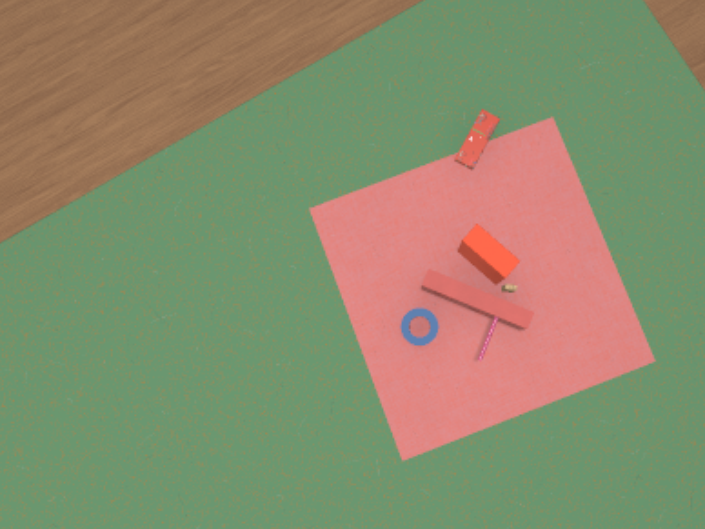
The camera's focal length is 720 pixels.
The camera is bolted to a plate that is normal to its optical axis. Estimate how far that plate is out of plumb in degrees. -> 82°
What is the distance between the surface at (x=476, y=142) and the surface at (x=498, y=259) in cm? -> 23 centimeters
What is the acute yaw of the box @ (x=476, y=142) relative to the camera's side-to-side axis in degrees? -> 61°
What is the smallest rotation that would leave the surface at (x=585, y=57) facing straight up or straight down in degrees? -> 0°
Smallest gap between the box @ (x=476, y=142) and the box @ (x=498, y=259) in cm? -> 10 centimeters
